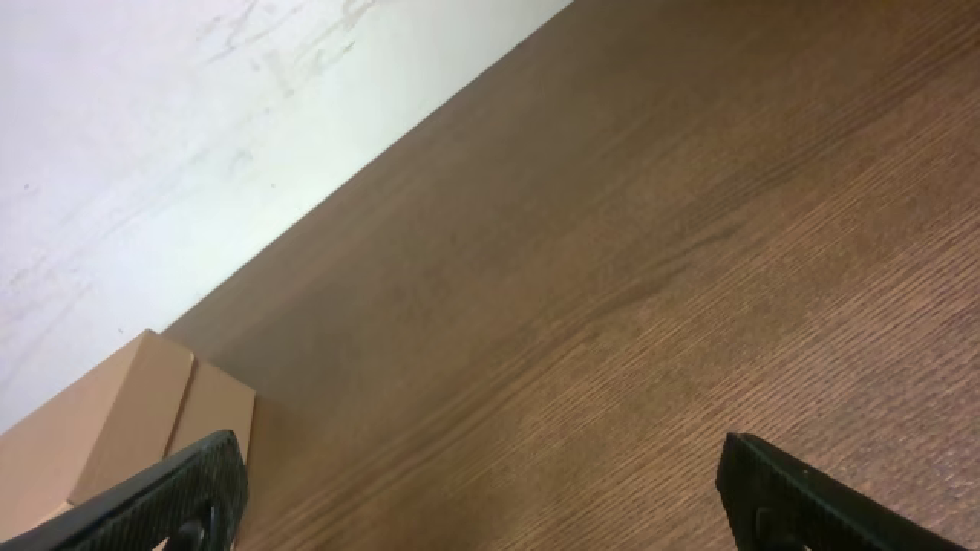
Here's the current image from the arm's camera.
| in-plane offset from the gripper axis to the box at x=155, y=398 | left by 22.0 cm, then down by 14.0 cm |
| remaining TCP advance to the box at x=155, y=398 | 18.9 cm |
